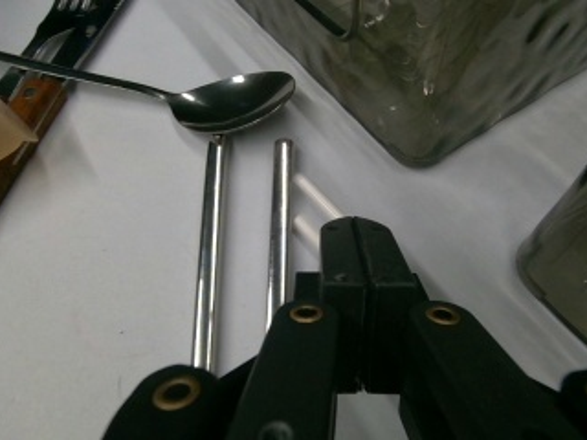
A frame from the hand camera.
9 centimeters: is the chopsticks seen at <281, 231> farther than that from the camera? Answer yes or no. yes
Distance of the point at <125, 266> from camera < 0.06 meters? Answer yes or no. no
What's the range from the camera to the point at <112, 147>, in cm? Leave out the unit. 15.4
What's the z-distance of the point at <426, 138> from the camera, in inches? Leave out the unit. 4.8
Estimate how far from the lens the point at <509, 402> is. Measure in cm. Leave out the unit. 4.9
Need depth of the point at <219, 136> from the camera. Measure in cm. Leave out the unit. 14.5
